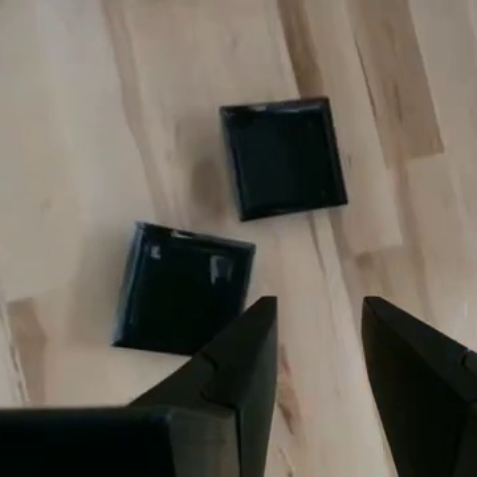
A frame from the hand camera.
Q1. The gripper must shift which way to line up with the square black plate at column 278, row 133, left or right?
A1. left

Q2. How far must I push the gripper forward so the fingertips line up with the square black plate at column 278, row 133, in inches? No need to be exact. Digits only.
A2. 6

